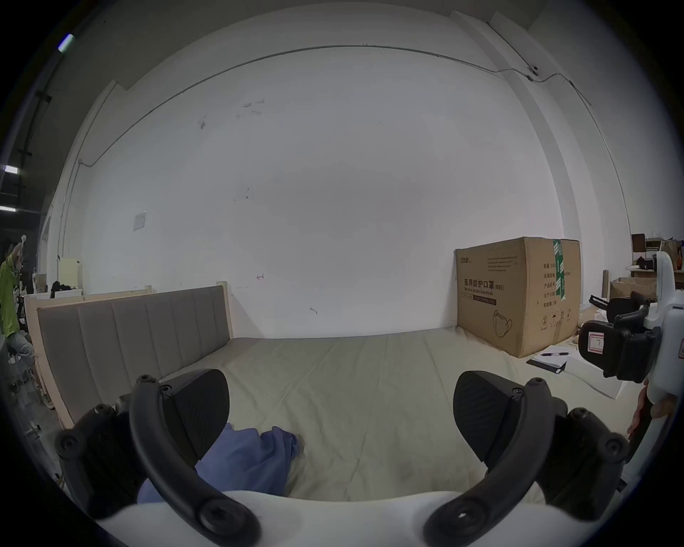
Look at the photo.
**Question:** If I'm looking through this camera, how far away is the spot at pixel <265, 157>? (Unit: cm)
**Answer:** Roughly 121.9 cm.

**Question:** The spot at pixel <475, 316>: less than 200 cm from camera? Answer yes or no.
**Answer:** yes

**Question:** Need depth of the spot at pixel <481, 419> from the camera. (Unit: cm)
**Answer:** The spot at pixel <481, 419> sits about 5.3 cm away.

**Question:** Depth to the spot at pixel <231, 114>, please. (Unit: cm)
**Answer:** Roughly 122.2 cm from the viewpoint.

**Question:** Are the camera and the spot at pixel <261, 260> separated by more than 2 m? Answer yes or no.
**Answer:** no

